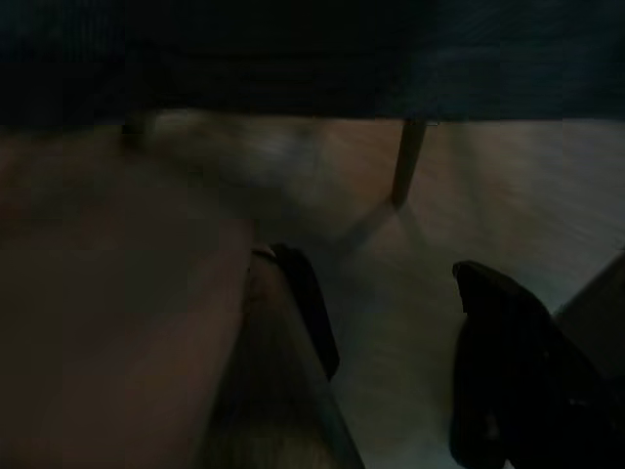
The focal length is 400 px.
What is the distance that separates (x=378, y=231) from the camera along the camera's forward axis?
45.5 centimetres

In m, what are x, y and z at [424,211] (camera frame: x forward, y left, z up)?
(0.467, -0.127, 0.026)

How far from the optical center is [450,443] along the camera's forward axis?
424mm

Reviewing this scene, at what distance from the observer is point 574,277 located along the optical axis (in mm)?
485

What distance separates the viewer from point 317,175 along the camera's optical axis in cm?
45.4

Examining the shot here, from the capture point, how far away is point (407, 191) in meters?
0.46

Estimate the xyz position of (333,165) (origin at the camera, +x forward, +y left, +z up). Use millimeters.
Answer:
(458, -20, 78)

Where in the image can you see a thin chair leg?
(408, 160)

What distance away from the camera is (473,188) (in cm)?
48.2

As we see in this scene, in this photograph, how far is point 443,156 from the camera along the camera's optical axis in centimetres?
47.9

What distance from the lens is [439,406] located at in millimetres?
440
